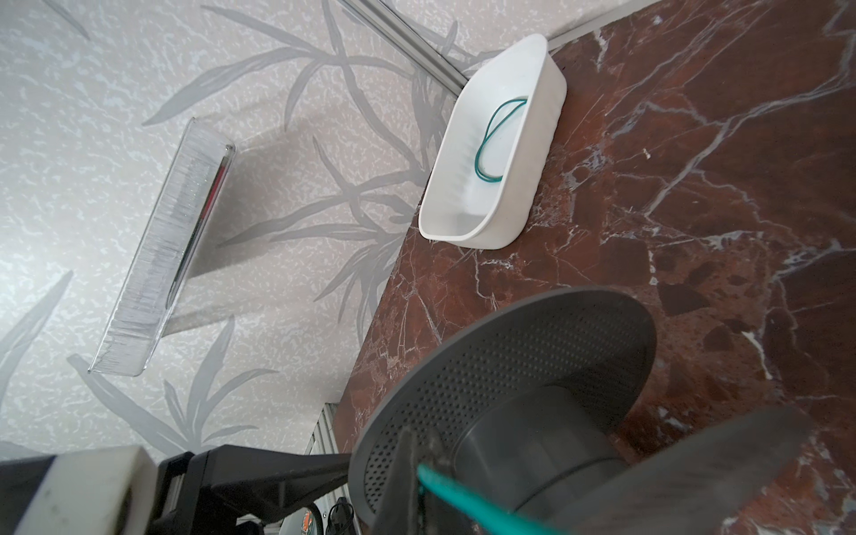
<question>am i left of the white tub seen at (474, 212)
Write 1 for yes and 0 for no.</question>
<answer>1</answer>
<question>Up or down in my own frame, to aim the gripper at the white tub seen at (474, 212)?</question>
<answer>down</answer>
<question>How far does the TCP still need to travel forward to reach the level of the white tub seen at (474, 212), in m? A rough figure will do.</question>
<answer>0.37 meters</answer>
